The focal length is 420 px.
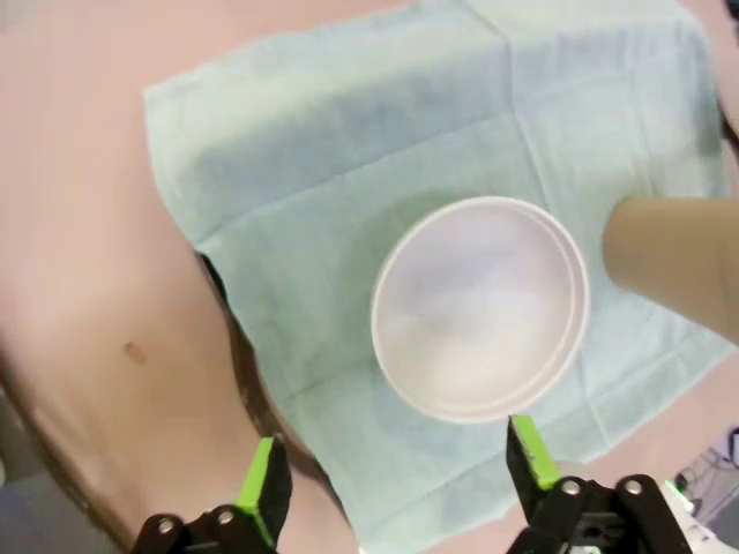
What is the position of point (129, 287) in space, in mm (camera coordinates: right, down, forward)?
(-128, 1, 207)

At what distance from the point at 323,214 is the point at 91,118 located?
0.461ft

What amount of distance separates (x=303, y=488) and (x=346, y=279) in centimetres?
14.0

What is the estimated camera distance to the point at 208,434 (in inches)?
9.40

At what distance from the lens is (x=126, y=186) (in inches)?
7.61

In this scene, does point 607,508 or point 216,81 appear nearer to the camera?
point 607,508

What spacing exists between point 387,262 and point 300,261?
45 mm

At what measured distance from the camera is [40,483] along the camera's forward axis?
0.210m

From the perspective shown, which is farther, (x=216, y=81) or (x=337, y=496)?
(x=337, y=496)

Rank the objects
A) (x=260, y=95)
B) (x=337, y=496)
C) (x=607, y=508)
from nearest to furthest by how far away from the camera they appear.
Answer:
(x=607, y=508) → (x=260, y=95) → (x=337, y=496)

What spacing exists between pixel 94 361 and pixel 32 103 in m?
0.155

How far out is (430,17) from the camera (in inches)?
8.05

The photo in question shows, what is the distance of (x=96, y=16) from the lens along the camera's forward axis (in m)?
0.164

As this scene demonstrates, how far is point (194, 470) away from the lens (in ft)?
0.795

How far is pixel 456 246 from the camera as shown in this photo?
0.222 m

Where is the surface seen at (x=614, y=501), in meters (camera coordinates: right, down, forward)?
(0.061, 0.052, 0.078)

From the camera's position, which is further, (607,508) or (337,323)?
(337,323)

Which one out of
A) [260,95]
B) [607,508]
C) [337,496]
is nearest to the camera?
[607,508]

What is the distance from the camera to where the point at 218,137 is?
17.7 centimetres

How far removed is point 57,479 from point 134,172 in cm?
21.6

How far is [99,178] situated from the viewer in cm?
18.9

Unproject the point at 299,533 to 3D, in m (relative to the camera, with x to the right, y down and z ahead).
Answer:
(-0.043, 0.171, 0.252)

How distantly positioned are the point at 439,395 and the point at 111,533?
0.261 meters
